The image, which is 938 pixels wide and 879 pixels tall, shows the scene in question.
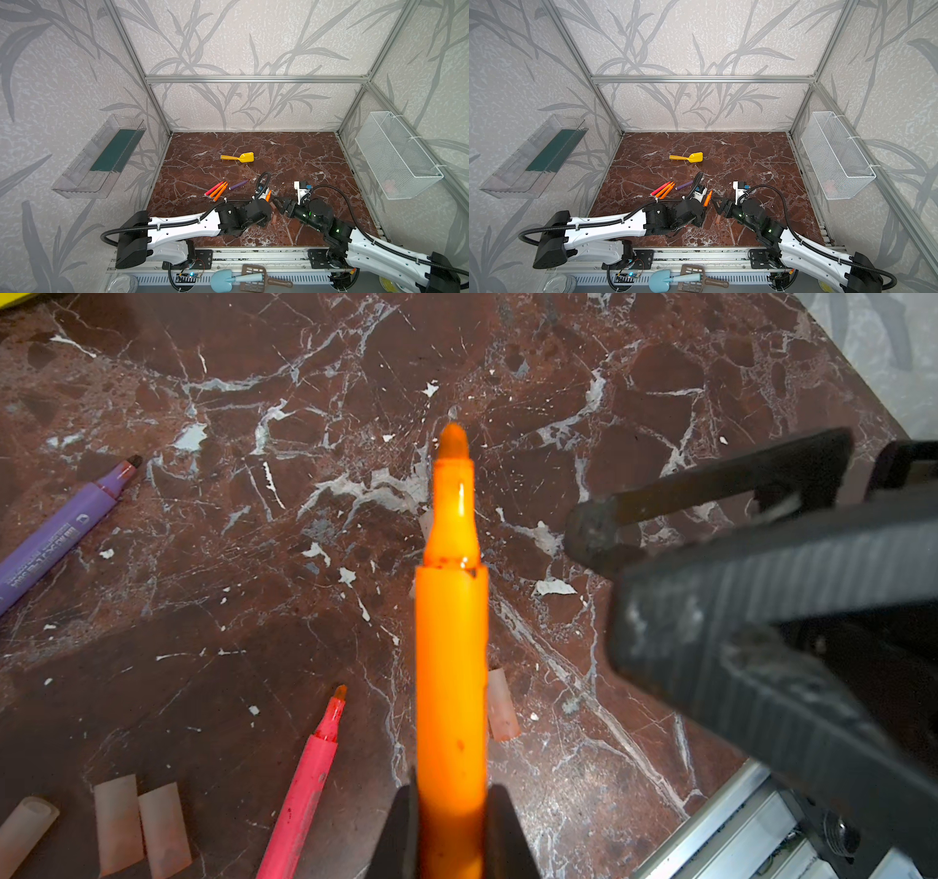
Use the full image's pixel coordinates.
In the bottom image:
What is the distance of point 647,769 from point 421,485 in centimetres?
21.8

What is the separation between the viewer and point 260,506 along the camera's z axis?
245 mm

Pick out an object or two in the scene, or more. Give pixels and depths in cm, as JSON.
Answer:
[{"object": "orange pen", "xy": [451, 656], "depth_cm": 7.9}]

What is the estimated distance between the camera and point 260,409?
0.261 metres

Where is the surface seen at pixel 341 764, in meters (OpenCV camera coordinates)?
(-0.068, 0.088, 0.220)

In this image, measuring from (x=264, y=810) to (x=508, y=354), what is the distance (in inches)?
12.77

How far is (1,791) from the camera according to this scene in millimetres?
185

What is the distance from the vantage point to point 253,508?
243 millimetres

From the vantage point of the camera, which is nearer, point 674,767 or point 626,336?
point 674,767

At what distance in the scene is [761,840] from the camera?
26.3 centimetres

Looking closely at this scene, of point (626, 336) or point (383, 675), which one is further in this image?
point (626, 336)

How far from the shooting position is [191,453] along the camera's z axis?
0.243 metres

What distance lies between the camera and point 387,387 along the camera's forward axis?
0.286 metres

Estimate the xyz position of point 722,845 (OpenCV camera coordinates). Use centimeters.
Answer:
(15.2, 14.5, 25.7)

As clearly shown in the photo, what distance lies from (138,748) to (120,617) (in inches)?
2.53

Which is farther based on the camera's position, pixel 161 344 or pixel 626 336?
pixel 626 336

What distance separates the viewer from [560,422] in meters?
0.312

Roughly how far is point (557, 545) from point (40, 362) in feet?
1.104
